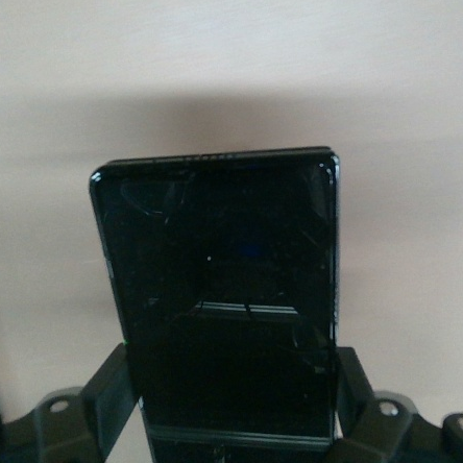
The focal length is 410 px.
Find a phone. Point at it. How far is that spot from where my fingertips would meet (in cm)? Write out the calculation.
Where the fingertips would meet: at (239, 361), depth ≈ 16.4 cm
Phone: at (220, 241), depth ≈ 11.8 cm
Forward = object depth - fingertip depth = 11.8 - 16.4 = -4.6 cm
Right of the fingertips ≈ -0.3 cm
Down from the fingertips ≈ -5.2 cm
Total distance = √(forward² + right² + down²) = √((-4.6)² + (-0.3)² + (-5.2)²) = 6.9 cm
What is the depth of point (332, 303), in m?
0.122
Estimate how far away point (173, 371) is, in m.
0.133
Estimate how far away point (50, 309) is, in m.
0.213
